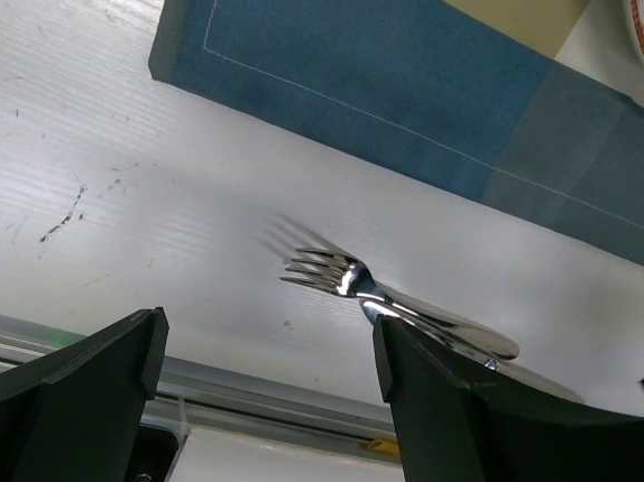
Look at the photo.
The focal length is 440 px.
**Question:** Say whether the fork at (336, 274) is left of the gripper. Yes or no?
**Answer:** no

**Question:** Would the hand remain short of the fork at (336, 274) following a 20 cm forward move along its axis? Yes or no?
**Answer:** no

